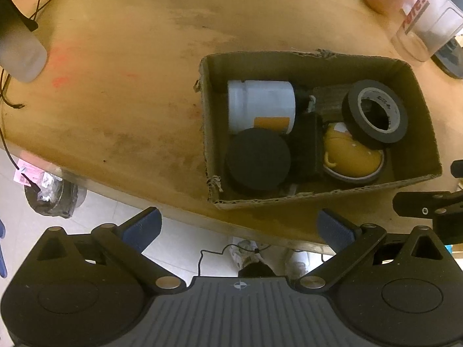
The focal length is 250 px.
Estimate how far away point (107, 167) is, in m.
0.247
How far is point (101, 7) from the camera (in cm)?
31.6
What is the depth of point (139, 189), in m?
0.243
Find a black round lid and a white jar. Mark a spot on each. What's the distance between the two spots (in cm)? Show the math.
Black round lid: at (259, 156), depth ≈ 21.0 cm
White jar: at (257, 103), depth ≈ 21.4 cm
Offset in the image plane ≈ 4.7 cm
Depth offset = 21.4 - 21.0 = 0.4 cm
Total distance = √(offset in the image plane² + depth offset²) = √(4.7² + 0.4²) = 4.7 cm
